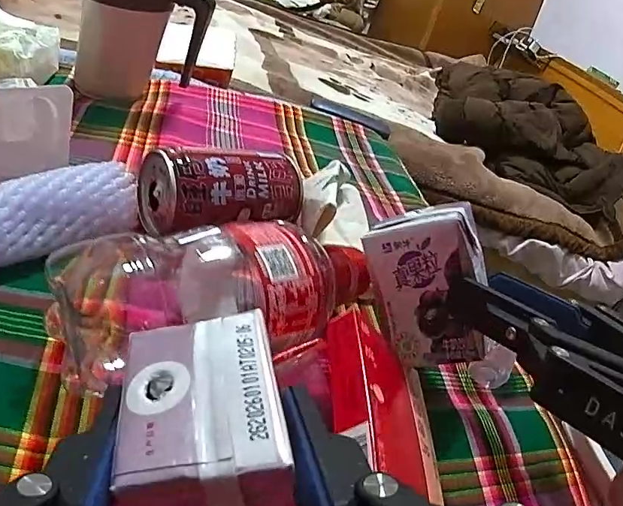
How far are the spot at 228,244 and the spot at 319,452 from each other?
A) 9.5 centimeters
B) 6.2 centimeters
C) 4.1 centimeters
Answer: A
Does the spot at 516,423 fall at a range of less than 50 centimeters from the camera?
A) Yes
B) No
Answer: A
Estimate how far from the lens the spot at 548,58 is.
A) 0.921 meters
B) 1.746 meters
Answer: B
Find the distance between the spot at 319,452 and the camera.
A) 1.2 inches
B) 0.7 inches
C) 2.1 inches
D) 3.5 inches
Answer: D
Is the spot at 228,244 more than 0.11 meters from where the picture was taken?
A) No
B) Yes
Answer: B
